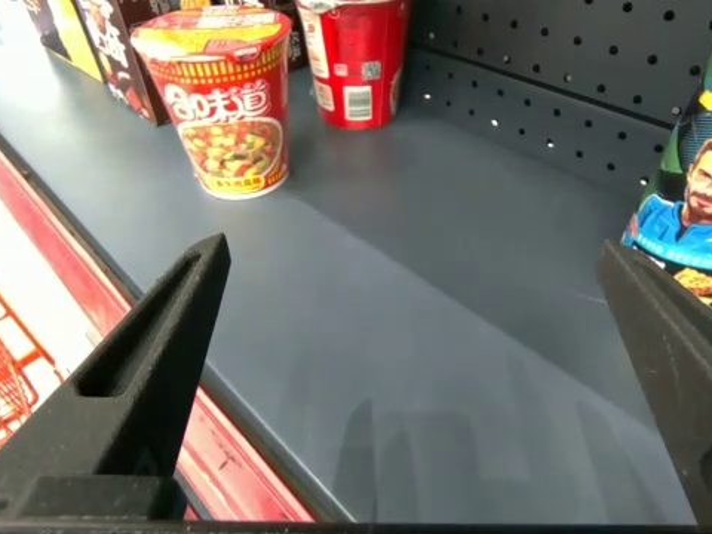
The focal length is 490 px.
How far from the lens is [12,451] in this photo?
70 millimetres

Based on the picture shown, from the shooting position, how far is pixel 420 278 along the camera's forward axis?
0.915ft

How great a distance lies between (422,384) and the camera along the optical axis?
23.1cm

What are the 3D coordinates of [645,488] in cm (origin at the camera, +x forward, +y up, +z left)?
(19.2, -9.2, -12.0)

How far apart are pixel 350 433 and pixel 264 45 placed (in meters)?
0.22

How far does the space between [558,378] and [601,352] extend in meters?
0.03

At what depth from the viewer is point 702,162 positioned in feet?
0.64

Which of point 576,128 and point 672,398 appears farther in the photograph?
point 576,128

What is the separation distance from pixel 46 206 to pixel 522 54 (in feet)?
1.14

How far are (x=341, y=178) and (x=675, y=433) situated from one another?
290mm

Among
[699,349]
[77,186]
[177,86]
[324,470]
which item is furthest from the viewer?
[77,186]

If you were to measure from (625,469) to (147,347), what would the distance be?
7.84 inches

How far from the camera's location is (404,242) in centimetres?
30.1

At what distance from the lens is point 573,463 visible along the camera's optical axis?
201 mm

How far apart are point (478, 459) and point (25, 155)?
1.378 ft

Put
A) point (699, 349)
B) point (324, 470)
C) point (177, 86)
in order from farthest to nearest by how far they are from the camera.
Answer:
point (177, 86) → point (324, 470) → point (699, 349)

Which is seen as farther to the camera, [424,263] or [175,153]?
[175,153]

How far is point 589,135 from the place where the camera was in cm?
31.4

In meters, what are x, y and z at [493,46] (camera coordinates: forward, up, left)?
(0.339, 0.158, -0.099)

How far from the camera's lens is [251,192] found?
1.118 ft

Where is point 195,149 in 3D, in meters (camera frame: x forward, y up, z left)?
(0.324, 0.078, 0.106)

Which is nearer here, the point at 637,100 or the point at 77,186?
the point at 637,100

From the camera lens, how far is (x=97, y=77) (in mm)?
499
